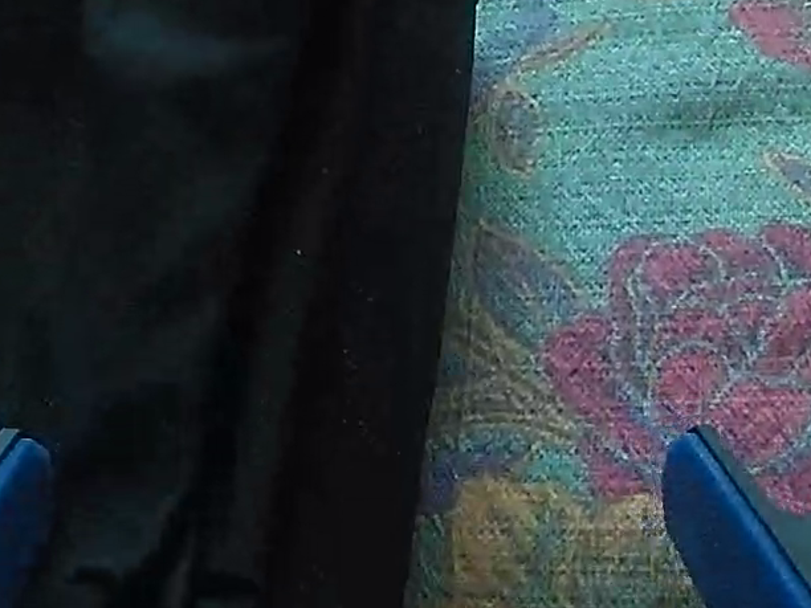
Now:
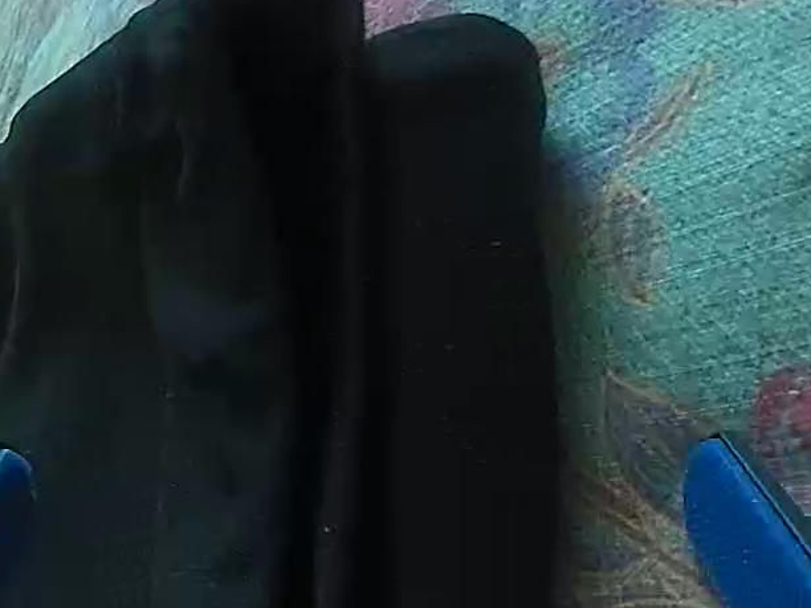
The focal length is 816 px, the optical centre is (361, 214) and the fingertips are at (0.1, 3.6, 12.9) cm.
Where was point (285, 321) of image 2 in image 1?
[290, 64]
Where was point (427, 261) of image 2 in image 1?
[400, 57]
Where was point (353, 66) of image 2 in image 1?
out of view
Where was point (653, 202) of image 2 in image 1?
[541, 104]
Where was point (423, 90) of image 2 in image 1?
out of view
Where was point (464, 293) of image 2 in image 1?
[419, 95]
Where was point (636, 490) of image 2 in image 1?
[491, 316]
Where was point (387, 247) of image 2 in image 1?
[374, 31]
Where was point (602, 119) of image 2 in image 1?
[500, 38]
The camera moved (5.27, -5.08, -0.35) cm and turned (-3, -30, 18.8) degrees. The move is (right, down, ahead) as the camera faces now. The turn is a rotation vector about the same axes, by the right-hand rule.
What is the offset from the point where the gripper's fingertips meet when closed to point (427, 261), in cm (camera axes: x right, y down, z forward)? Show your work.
In image 1: (400, 57)
Lens distortion: small
Without the rotation = (400, 57) rotated by (3, 30, -18.8) degrees = (803, -102)
Parallax in x = 803 - 427 = 376 px
Pixels from centre = 803 - 361 = 442 px
Depth = (focal length * move right - pixels from centre * move ahead) / parallax = (816 * 5.27 - 442 * (-0.35)) / 376 = (4300.32 - (-154.7)) / 376 = 4455.02 / 376 = 11.8 cm
Right of the camera = (x - centre x) * depth / focal length = (427 - 361) * 11.8 / 816 = 1.0 cm
Down from the camera = (y - centre y) * depth / focal length = (261 - 214) * 11.8 / 816 = 0.7 cm
From the fingertips = (right, down, depth) - fingertips = (1.0, 0.7, 11.8) - (0.1, 3.6, 12.9) = (0.9, -2.9, -1.1) cm
Between the fingers? no
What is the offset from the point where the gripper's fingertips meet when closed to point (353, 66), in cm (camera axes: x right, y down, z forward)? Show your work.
In image 1: out of view, so can't triangulate
Depth by eye: about 12.7 cm
Right of the camera = (x - centre x) * depth / focal length = (353 - 361) * 12.7 / 816 = -0.1 cm
Down from the camera = (y - centre y) * depth / focal length = (66 - 214) * 12.7 / 816 = -2.3 cm
From the fingertips = (right, down, depth) - fingertips = (-0.1, -2.3, 12.7) - (0.1, 3.6, 12.9) = (-0.2, -5.9, -0.2) cm
Between the fingers? no
